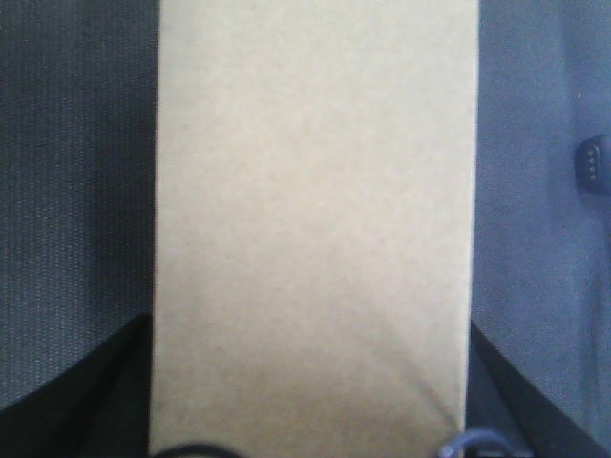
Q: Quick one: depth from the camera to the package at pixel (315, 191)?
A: 79 millimetres
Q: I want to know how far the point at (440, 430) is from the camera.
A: 76 millimetres
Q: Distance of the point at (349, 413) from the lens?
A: 76 millimetres
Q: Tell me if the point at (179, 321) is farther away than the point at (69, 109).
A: no
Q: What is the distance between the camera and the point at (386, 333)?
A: 77 millimetres
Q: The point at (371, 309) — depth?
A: 77 millimetres
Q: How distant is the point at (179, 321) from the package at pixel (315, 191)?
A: 31 millimetres
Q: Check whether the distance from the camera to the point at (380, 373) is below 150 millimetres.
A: yes
